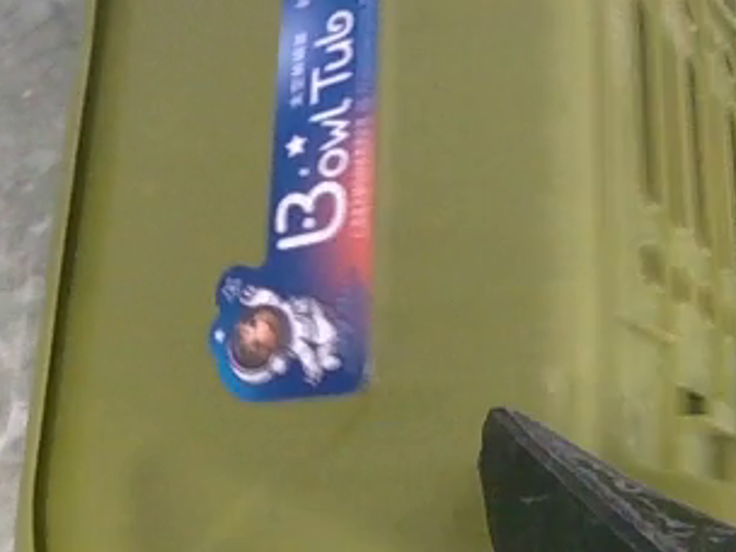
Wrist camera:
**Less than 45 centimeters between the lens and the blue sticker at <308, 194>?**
Yes

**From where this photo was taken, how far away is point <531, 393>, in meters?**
0.171 meters

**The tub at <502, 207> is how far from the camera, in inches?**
7.3 inches

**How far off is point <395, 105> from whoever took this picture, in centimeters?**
20.3 centimeters

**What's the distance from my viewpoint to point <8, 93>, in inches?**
16.5 inches

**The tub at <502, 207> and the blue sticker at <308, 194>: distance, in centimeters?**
4.5 centimeters

